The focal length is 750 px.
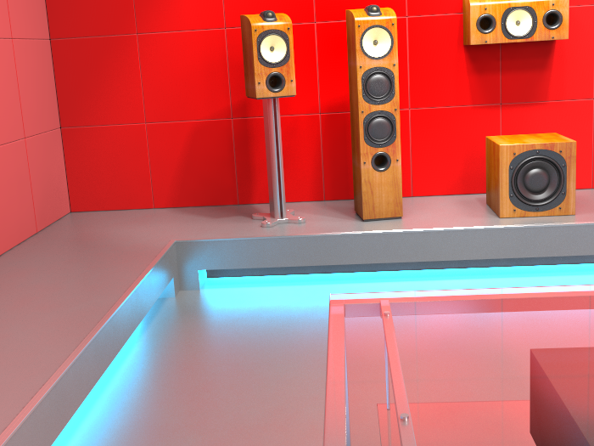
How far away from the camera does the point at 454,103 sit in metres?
4.16

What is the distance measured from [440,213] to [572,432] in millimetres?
3056

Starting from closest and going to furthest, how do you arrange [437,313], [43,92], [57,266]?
[437,313] → [57,266] → [43,92]

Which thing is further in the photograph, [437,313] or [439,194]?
[439,194]

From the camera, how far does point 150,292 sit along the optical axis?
314 cm

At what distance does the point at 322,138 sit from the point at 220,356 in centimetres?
176

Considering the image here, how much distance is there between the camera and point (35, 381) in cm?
211

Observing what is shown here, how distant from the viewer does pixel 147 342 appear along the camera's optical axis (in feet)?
9.94

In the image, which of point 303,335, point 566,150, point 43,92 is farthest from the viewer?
point 43,92

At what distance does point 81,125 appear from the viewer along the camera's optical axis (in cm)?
431

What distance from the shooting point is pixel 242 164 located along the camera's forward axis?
431 cm

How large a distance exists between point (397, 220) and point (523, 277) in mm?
657

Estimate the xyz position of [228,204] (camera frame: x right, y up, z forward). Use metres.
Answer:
(-0.40, 0.11, 4.36)

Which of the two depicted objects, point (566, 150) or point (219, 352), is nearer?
point (219, 352)

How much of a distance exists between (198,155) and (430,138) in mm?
1323

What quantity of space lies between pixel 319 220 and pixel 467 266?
0.78 m

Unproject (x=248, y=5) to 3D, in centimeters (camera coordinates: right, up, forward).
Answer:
(-27, 119, 410)

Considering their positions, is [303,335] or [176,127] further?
[176,127]

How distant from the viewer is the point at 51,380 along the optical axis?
211 centimetres

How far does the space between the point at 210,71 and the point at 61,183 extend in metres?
1.07

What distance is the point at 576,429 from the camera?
840 mm

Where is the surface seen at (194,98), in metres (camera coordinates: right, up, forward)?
(-0.58, 0.70, 4.24)

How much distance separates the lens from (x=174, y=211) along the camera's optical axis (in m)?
4.30
